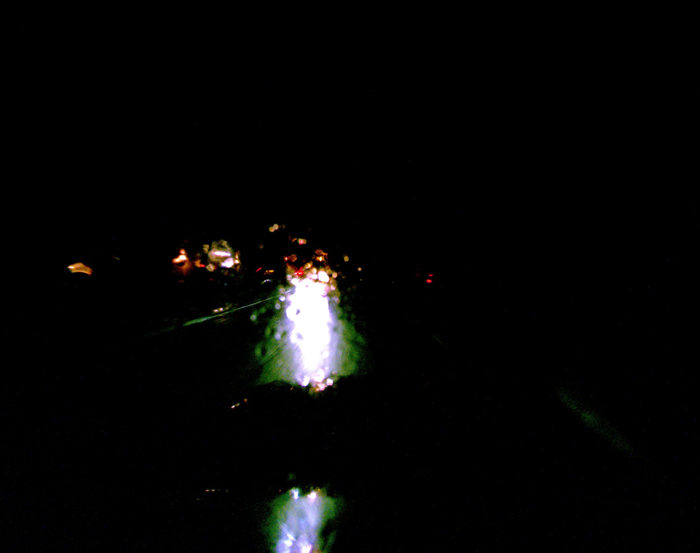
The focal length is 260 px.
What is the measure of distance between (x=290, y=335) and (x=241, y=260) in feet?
115

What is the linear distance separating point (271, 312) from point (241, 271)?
2962 cm

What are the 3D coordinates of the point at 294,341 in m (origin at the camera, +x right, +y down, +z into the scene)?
(-1.48, 1.60, 6.43)

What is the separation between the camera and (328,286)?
2484 centimetres

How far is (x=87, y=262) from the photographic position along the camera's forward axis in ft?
94.4

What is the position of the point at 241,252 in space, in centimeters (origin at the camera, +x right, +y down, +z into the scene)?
(-1667, -320, 3838)

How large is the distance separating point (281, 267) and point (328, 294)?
294 inches

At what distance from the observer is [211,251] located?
32.3m

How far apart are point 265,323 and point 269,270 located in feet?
163

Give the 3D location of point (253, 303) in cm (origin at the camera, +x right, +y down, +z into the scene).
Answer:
(-602, 166, 1559)

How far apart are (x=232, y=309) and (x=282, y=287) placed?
54.2 feet

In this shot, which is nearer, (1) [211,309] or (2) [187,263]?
(1) [211,309]

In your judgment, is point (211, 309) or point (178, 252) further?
point (178, 252)

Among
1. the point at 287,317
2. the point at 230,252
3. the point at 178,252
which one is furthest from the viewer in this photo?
the point at 230,252

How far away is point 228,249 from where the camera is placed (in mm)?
35733

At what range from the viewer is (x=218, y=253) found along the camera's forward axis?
3343 cm

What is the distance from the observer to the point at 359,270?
45080 mm

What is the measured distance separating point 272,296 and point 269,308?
10.7 meters

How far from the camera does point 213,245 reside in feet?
108

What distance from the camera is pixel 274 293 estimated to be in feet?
76.7

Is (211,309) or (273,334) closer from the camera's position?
(273,334)

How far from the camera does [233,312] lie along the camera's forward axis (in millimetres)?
12311

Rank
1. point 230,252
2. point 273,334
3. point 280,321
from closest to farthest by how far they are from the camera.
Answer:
point 273,334
point 280,321
point 230,252
